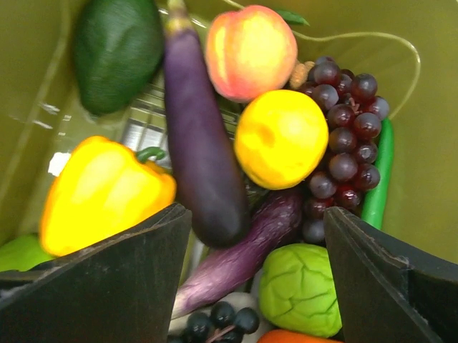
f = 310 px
Would the hand remain short of the dark green vegetable located at column 376, row 196 following a 10 centimeters forward move along its axis? Answer yes or no.
=> no
aim check on the purple eggplant located at column 211, row 193, tolerance 4 centimeters
Answer yes or no.
=> no
Gripper aimed at the yellow pepper, within 5 centimeters? Answer yes or no.
=> no
Sideways, where's the dark green vegetable located at column 376, row 196 compared to the fingertips?
=> Looks like 9.1 centimeters to the right.
By how much should the gripper move forward to bring its tips level with the purple eggplant located at column 211, row 193?
=> The purple eggplant located at column 211, row 193: 4.9 centimeters.
